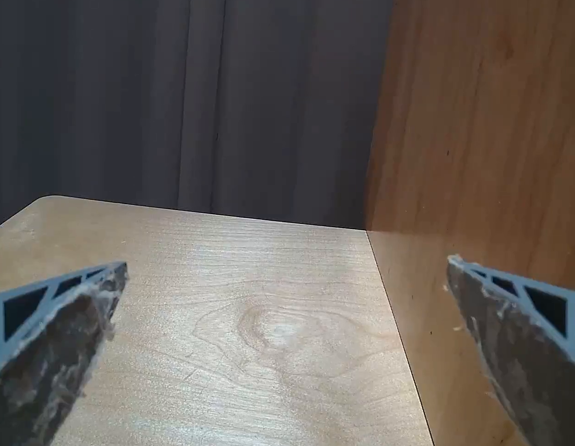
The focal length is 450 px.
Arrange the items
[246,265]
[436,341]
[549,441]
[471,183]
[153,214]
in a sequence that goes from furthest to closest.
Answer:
[153,214], [246,265], [436,341], [471,183], [549,441]

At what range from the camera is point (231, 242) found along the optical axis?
459 millimetres

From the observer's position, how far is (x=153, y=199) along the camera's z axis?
41.45 inches

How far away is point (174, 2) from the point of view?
0.877 m

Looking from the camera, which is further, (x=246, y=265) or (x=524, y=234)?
(x=246, y=265)

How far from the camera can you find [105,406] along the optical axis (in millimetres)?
262

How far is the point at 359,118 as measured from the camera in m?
0.975

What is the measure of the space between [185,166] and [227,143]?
11.2 centimetres

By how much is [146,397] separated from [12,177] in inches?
38.62

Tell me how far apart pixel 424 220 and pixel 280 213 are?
0.767 m

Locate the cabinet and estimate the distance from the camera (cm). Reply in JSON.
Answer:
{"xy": [479, 72], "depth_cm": 22.3}

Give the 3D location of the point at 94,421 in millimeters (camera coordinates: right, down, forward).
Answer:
(-106, 112, 251)

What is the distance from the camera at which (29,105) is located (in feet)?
3.175

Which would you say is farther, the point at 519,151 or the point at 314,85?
the point at 314,85

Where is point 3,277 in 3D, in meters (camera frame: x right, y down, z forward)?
(-0.233, 0.049, 0.361)

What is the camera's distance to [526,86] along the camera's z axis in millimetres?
174

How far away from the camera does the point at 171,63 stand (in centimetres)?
92.7

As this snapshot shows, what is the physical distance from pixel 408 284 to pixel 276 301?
0.354ft
